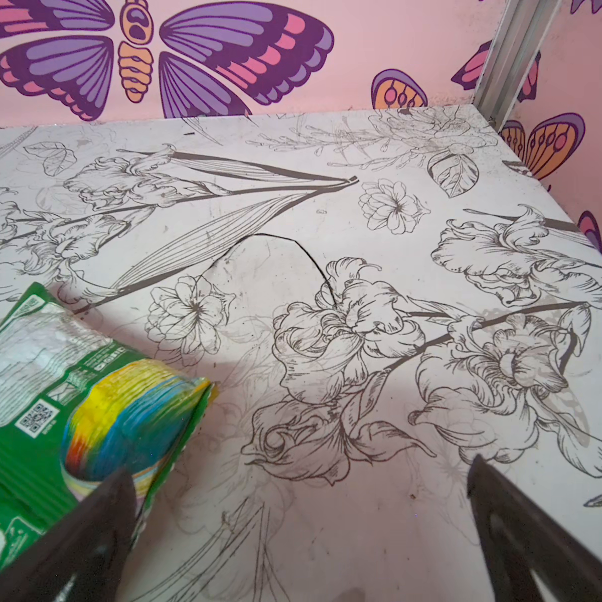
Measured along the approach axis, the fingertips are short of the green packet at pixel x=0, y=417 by 44mm.
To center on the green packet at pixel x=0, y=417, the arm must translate left.
